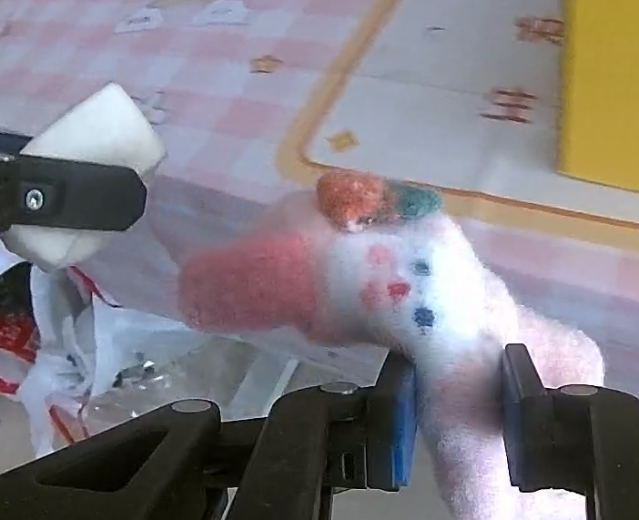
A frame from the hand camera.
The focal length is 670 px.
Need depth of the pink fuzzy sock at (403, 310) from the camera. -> 12.6cm
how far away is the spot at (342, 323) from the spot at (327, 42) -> 27.4cm
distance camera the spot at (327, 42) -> 37.3cm
